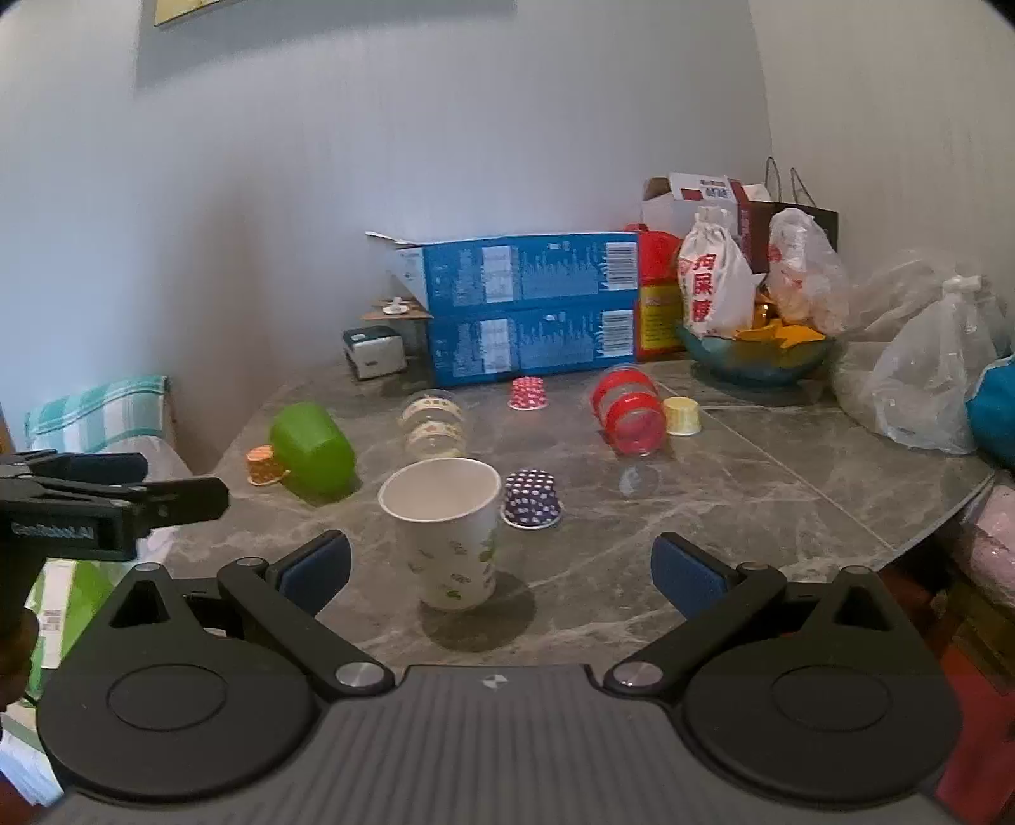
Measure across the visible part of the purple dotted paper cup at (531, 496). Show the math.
True size: about 4.8 cm
Edges: (531, 468), (531, 529)
Size in pixels = 529 - 468 = 61 px
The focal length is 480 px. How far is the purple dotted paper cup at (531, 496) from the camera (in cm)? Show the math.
Depth = focal length * true size / size in pixels = 480 * 4.8 / 61 = 37.8 cm
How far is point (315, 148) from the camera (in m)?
0.716
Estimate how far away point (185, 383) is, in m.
0.818
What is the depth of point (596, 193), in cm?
85.5
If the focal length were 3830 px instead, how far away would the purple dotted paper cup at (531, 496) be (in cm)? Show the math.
Depth = focal length * true size / size in pixels = 3830 * 4.8 / 61 = 301.4 cm
